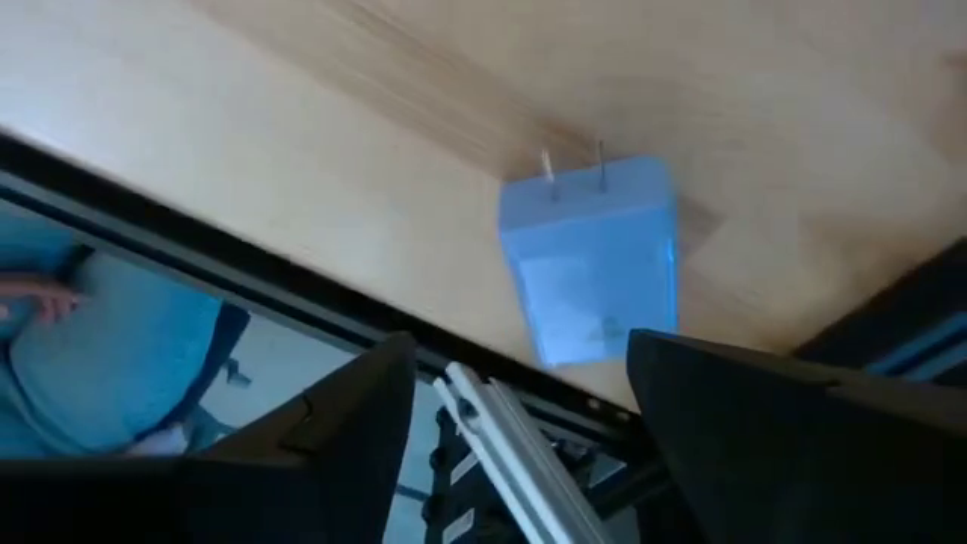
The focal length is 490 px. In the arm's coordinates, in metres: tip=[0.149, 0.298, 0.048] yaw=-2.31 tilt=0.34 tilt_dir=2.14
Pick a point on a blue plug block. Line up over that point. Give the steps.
Blue plug block: pixel (593, 280)
Going straight down, the gripper lands at: (530, 266)
Gap right in the image ≈ 0.017 m
Gap up in the image ≈ -0.004 m
Image right, in the arm's axes = (cos(yaw), sin(yaw)) = (cos(-2.31), sin(-2.31)) = (-0.674, -0.739)
Image up, in the arm's axes = (-sin(yaw), cos(yaw)) = (0.739, -0.674)
Move = gap right × image right + gap up × image up = 0.017 × (-0.674, -0.739) + (-0.004) × (0.739, -0.674) = (-0.014, -0.010) m
New position = tip + move = (0.149, 0.298) + (-0.014, -0.010) = (0.135, 0.288) m
Length of the move = √((-0.014)² + (-0.010)²) = 0.017 m
Lined up to begin with (within 0.02 m)? 0.017 < 0.02, so yes
